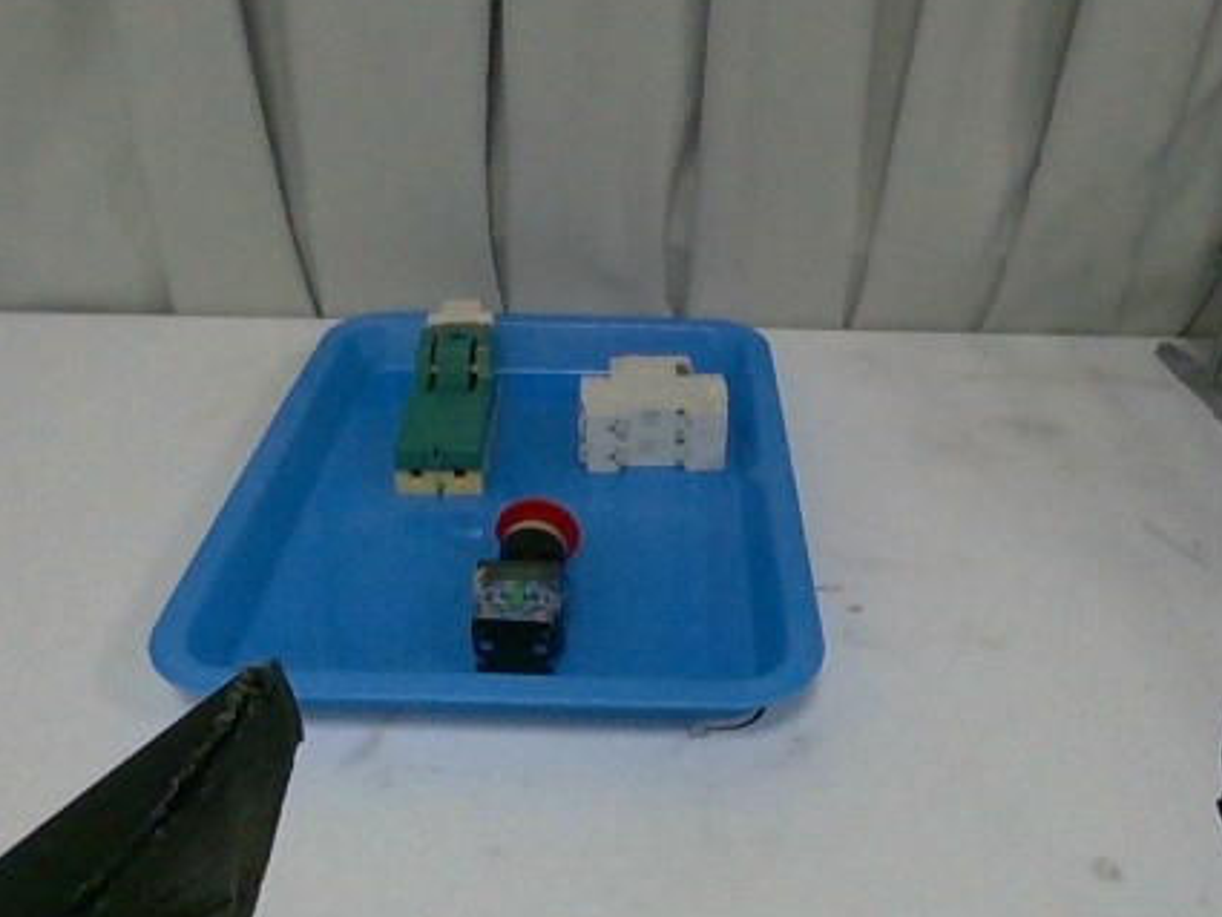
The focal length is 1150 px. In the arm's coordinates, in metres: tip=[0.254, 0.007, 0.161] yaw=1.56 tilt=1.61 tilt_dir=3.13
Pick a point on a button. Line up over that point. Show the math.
Button: pixel (530, 582)
Going straight down, the gripper lands: below the image
Offset right in the image ≈ -0.049 m
Offset up in the image ≈ 0.319 m
Image right, in the arm's axes = (cos(yaw), sin(yaw)) = (cos(1.56), sin(1.56)) = (0.011, 1.000)
Image up, in the arm's axes = (-sin(yaw), cos(yaw)) = (-1.000, 0.011)
Move = offset right × image right + offset up × image up = -0.049 × (0.011, 1.000) + 0.319 × (-1.000, 0.011) = (-0.320, -0.045) m
Goal = tip + move = (0.254, 0.007) + (-0.320, -0.045) = (-0.066, -0.038) m
Length of the move = √((-0.320)² + (-0.045)²) = 0.323 m
Lined up before moving (within 0.02 m)? 0.323 ≥ 0.02, so no
